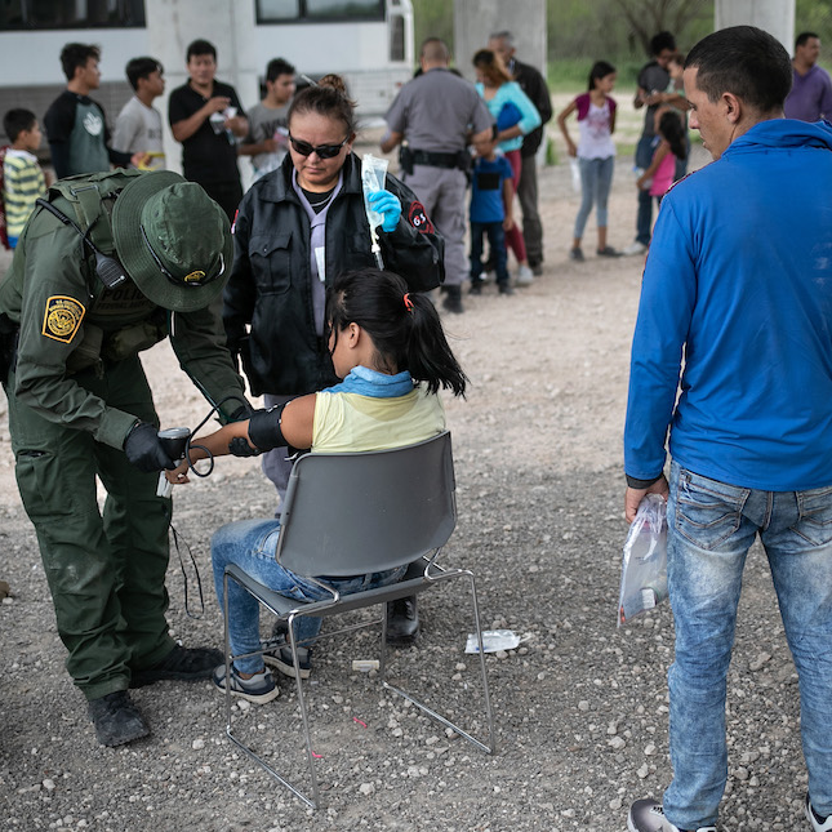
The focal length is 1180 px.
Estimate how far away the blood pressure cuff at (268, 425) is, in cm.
307.6
